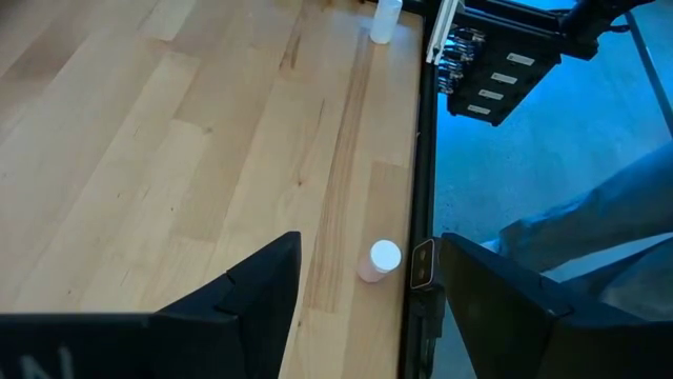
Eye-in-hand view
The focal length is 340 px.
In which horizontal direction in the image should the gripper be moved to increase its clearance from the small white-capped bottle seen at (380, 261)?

Left

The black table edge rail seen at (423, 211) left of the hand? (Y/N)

N

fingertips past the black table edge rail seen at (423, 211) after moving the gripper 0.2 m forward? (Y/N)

N

